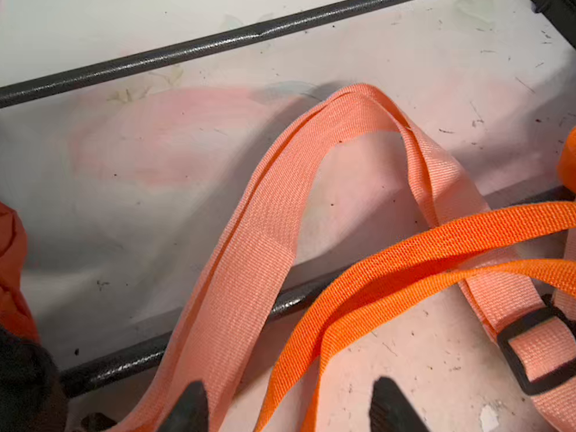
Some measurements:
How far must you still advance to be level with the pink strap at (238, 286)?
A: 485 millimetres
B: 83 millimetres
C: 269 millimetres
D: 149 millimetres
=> B: 83 millimetres
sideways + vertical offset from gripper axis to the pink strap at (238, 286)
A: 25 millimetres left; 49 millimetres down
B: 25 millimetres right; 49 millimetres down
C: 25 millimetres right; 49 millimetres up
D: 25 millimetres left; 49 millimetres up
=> A: 25 millimetres left; 49 millimetres down
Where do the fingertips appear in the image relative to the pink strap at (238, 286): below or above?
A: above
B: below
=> B: below
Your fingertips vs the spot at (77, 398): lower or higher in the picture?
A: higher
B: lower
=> A: higher
